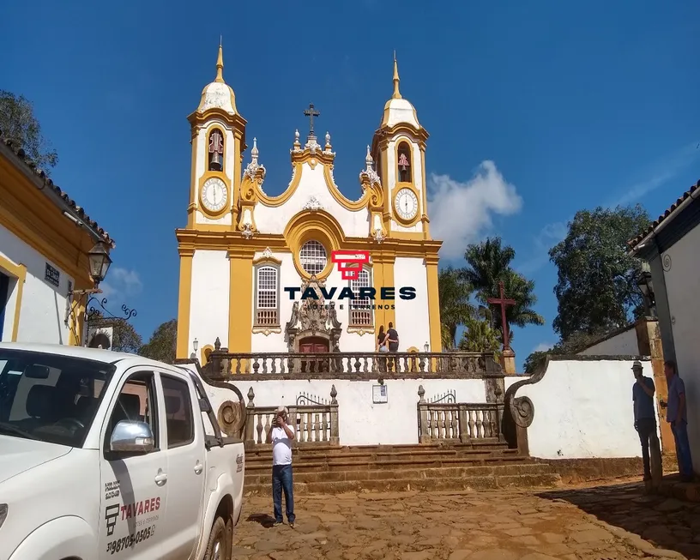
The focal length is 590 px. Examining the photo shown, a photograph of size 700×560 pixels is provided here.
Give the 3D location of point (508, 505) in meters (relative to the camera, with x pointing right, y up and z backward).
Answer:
(2.36, -3.36, -8.80)

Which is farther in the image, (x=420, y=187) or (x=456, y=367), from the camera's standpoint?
(x=420, y=187)

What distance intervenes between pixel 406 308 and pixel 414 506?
541 inches

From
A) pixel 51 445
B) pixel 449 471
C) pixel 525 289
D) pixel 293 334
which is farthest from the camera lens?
pixel 525 289

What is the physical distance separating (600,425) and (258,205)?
14806mm

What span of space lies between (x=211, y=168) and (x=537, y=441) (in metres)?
16.2

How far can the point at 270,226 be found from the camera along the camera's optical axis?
22844 millimetres

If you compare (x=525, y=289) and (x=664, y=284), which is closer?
(x=664, y=284)

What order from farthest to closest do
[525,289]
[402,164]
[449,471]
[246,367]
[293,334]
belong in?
[525,289]
[402,164]
[293,334]
[246,367]
[449,471]

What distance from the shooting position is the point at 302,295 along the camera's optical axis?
2192 centimetres

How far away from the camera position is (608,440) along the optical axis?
13188 millimetres

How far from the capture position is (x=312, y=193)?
23.8 metres

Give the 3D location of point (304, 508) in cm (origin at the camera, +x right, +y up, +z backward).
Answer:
(-71, -353, -913)

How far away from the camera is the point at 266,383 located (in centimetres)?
1520

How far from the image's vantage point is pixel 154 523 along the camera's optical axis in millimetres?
3264

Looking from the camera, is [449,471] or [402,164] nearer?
[449,471]

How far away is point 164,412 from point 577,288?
33255 mm

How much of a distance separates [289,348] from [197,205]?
6595 millimetres

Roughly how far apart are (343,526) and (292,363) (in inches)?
330

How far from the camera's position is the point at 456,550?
6301 millimetres

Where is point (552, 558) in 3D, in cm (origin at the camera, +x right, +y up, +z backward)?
(201, -277, -586)

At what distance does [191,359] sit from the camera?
14.6 m

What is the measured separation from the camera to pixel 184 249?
21703mm
